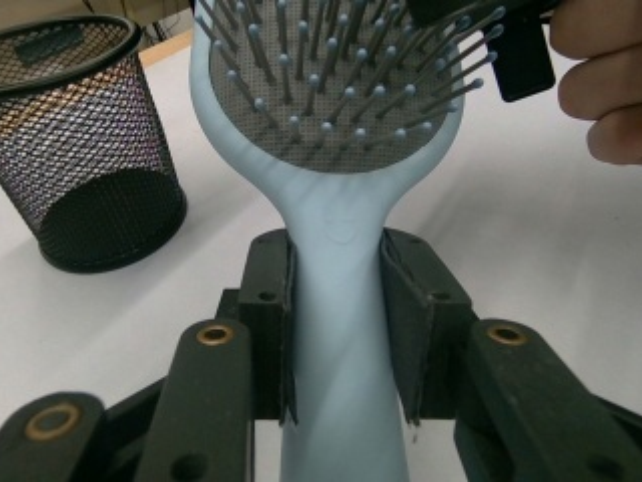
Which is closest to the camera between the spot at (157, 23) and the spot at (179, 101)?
the spot at (179, 101)
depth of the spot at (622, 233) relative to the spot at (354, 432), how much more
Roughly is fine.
about 132mm
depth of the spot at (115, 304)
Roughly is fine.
about 199mm
